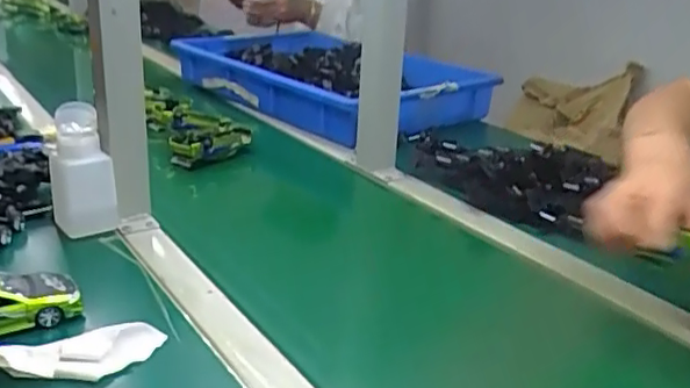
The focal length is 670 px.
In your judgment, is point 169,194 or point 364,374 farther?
point 364,374

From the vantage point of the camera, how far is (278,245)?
1.069 meters

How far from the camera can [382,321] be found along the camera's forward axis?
1.107m

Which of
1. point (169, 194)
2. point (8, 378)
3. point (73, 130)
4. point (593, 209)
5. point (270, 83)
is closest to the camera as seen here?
point (8, 378)

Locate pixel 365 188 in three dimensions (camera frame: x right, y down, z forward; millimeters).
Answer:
(30, -8, 970)

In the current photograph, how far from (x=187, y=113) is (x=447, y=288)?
473 millimetres

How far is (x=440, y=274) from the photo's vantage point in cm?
97.7

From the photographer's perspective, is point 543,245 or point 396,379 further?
point 396,379

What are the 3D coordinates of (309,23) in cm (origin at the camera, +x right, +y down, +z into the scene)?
(-7.9, -38.0, 149.0)

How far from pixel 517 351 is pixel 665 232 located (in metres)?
0.443

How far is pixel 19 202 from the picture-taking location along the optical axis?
0.703 m

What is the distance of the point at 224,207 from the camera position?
0.966 m

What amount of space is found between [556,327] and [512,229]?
144 mm

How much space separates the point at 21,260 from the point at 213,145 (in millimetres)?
308

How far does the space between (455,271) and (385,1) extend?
383 millimetres

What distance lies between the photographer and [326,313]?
1.110m

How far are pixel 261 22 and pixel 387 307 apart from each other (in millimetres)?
838

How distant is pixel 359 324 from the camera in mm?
1114

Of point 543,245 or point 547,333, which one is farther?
point 547,333

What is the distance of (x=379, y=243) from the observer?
1.041m

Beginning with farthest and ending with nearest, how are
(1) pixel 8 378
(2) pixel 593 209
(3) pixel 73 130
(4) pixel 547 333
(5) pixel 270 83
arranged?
(5) pixel 270 83 → (4) pixel 547 333 → (3) pixel 73 130 → (2) pixel 593 209 → (1) pixel 8 378

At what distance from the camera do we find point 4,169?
0.789m

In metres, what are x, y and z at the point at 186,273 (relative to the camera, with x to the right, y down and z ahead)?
(-0.152, 0.076, 0.639)
